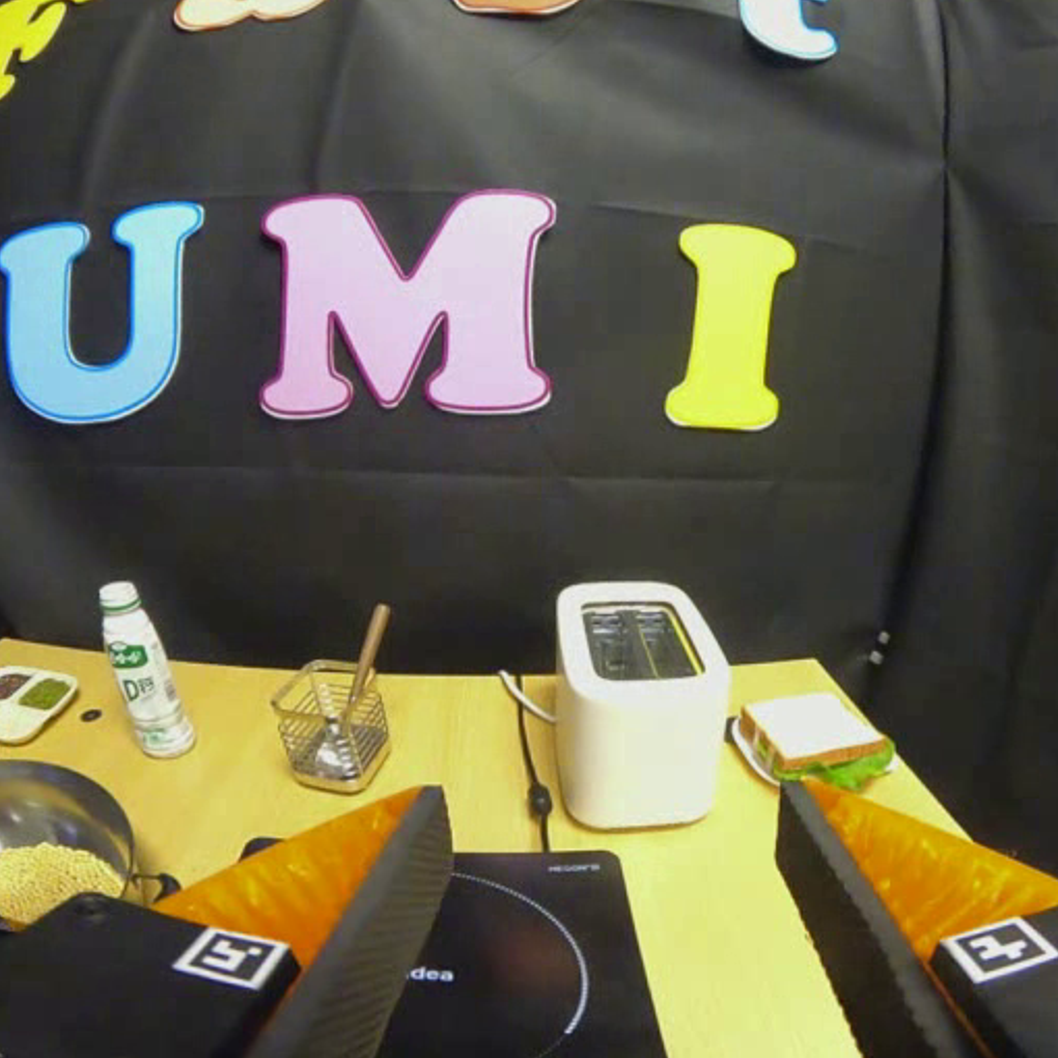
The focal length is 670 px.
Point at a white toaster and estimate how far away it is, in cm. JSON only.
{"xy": [639, 708], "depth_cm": 45.7}
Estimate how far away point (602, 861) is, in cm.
40.7
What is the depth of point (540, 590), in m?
0.923
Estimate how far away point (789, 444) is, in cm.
94.3
